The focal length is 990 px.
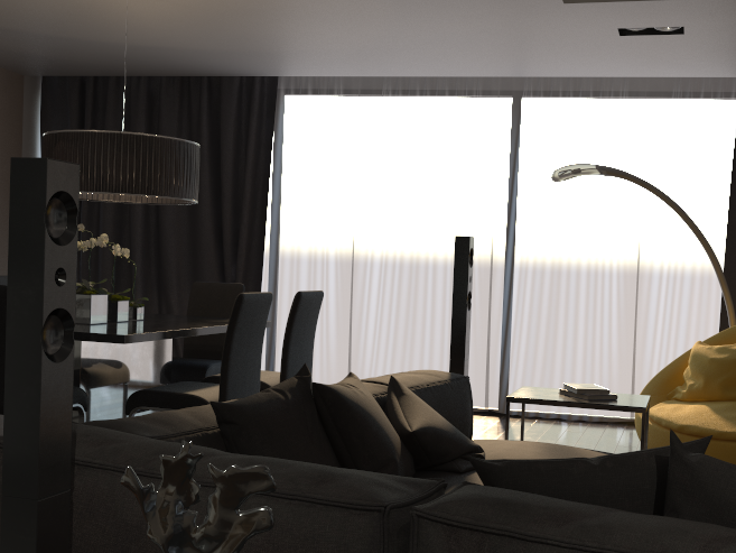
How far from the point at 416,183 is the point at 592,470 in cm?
587

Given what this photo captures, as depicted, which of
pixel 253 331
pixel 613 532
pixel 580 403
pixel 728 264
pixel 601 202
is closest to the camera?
pixel 613 532

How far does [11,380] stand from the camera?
5.58 ft

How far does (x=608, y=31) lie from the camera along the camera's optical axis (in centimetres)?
562

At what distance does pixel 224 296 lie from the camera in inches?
249

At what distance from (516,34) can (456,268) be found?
1.88m

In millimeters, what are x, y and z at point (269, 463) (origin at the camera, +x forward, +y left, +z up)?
(2043, 205, -389)

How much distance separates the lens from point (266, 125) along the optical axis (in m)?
7.81

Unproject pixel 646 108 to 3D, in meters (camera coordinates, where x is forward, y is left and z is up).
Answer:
(7.30, -2.07, 1.25)

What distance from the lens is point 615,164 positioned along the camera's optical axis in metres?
7.31

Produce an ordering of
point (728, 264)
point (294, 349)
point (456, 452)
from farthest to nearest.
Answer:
point (728, 264) > point (294, 349) > point (456, 452)

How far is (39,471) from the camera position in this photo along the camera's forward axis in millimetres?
1691

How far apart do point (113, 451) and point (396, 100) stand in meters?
5.89

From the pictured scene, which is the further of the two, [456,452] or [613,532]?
[456,452]

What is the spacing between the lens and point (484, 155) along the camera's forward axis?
7.59m

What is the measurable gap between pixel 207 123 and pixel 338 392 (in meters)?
5.28

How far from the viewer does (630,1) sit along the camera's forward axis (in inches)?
196

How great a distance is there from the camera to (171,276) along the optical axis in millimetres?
7895

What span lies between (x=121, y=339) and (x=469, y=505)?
294 centimetres

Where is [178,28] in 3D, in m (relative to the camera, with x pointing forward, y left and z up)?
(6.06, 1.15, 1.50)

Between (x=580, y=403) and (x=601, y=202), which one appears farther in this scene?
(x=601, y=202)

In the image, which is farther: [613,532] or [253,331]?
[253,331]

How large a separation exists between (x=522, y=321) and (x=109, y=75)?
3718 millimetres
